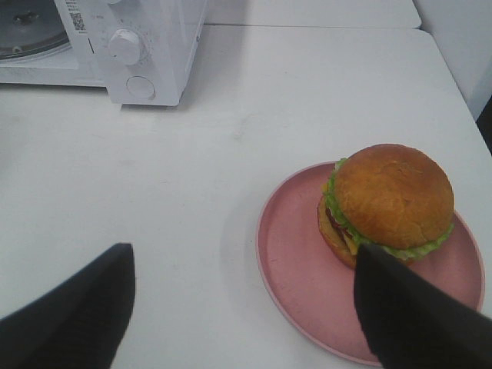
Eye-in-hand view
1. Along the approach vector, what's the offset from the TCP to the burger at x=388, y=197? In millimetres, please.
176mm in the pointing direction.
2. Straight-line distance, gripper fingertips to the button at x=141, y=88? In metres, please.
Around 0.425m, I'd say.
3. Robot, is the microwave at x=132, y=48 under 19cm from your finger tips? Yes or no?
No
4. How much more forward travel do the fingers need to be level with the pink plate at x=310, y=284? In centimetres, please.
Roughly 19.5cm ahead of the tips.
